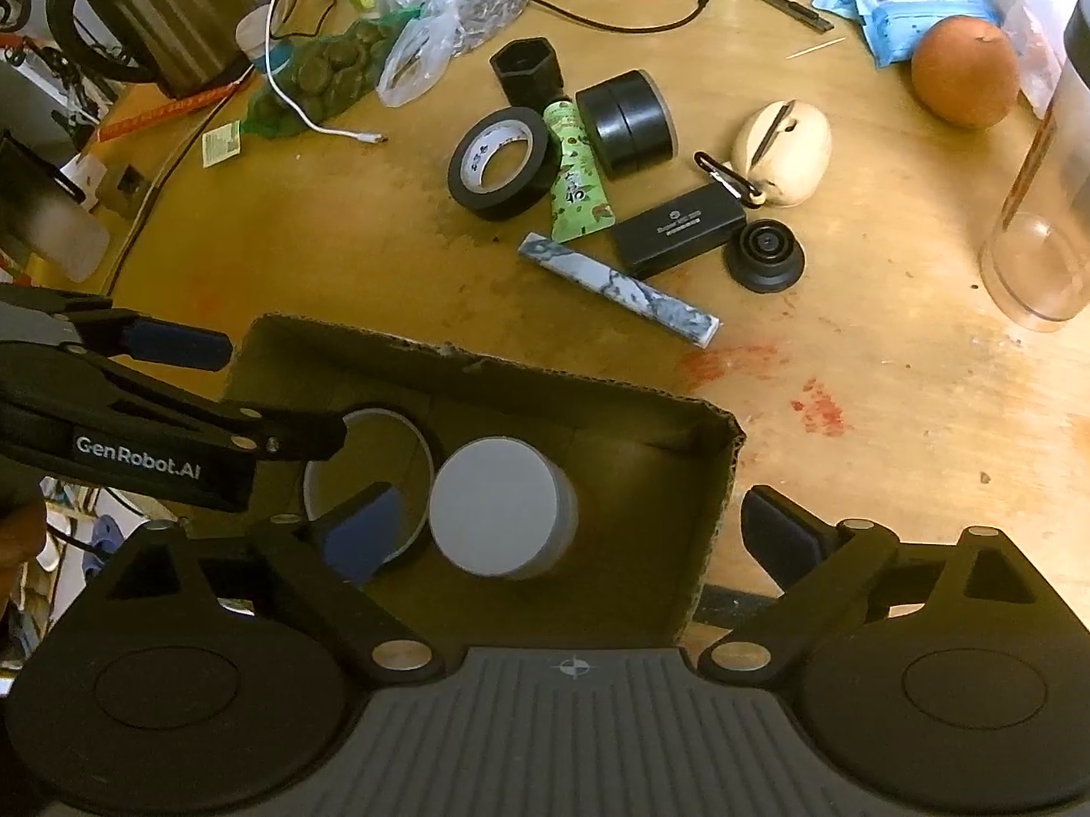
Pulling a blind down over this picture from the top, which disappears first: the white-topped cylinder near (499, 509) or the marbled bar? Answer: The marbled bar
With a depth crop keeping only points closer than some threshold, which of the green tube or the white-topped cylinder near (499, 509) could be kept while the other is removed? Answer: The white-topped cylinder
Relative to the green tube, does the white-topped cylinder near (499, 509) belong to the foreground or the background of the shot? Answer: The foreground
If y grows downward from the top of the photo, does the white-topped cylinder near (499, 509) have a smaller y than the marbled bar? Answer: No
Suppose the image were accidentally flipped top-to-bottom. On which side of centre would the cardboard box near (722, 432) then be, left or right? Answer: Right
